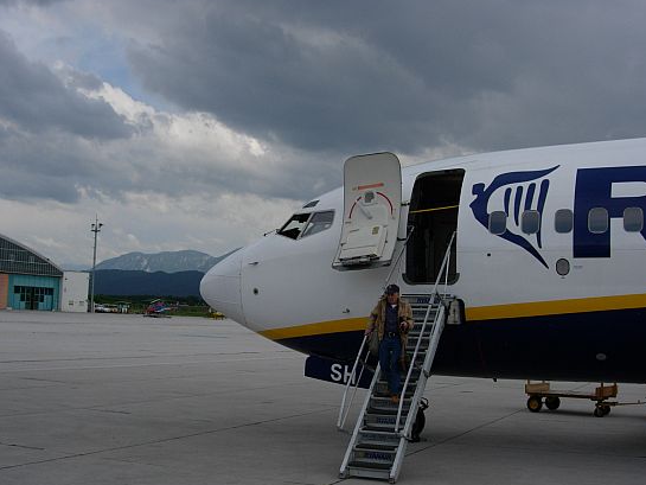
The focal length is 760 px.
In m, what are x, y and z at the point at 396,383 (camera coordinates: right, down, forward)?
(1.17, 2.24, 12.12)

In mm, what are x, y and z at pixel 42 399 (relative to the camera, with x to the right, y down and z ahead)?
(-6942, 3866, 18791)

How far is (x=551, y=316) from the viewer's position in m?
12.4

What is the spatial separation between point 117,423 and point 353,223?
6.40 meters

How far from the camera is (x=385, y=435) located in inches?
445

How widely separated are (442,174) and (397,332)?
3.50m

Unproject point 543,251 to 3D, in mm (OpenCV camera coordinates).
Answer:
(3586, 154, 12423)

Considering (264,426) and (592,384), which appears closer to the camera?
(264,426)

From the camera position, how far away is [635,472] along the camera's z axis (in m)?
12.1

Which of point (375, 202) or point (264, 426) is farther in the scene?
point (264, 426)

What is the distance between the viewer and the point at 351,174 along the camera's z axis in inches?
547

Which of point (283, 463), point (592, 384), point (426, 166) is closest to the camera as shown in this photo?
point (283, 463)

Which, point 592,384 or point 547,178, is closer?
point 547,178

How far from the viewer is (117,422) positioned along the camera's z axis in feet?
51.1

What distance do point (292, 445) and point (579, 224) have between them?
20.7 ft

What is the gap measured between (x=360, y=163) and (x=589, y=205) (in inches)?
157

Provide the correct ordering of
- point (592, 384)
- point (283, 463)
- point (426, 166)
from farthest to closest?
point (592, 384)
point (426, 166)
point (283, 463)

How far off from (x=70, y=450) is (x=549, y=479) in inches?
296

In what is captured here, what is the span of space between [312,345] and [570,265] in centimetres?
504

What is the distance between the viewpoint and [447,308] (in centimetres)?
1291

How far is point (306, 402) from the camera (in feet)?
68.5

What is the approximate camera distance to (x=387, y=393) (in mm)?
12273

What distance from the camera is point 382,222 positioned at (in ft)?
44.1
